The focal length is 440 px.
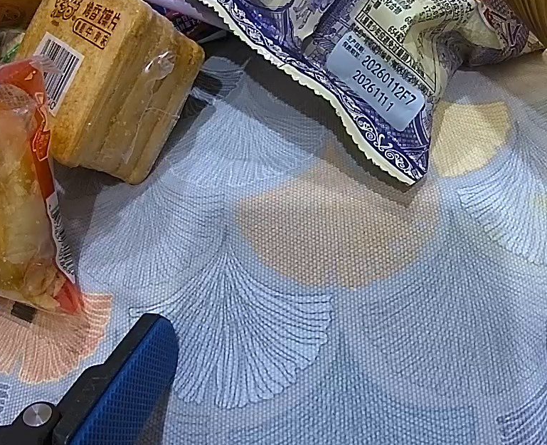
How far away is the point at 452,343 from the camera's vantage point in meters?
0.10

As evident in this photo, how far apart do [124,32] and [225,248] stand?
0.234 ft

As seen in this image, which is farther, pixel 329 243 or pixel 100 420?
pixel 329 243

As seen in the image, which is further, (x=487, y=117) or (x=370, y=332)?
(x=487, y=117)

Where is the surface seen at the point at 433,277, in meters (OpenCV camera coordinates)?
(0.043, 0.015, 0.113)

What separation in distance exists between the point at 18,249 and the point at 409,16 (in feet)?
0.42

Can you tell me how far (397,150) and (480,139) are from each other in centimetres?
3.8

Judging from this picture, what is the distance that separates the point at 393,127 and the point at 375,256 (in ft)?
0.12

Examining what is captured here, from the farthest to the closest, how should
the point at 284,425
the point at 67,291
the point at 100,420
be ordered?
the point at 67,291, the point at 284,425, the point at 100,420

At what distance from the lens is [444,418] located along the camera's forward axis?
0.09 m

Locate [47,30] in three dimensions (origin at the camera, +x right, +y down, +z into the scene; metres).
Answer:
(-0.083, -0.064, 0.130)

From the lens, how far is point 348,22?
11.9 centimetres

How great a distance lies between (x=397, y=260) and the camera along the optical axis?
0.12 meters

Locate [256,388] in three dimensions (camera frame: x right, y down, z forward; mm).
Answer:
(-5, 41, 105)

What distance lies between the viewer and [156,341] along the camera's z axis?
10.3 centimetres

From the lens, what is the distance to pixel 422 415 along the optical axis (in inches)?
3.71

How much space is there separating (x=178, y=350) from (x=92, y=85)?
0.259 ft

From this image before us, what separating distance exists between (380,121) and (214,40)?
0.10 meters

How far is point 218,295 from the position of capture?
4.75 inches

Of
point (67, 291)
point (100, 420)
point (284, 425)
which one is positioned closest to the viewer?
point (100, 420)

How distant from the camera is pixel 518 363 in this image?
96mm

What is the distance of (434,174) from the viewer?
0.428 ft
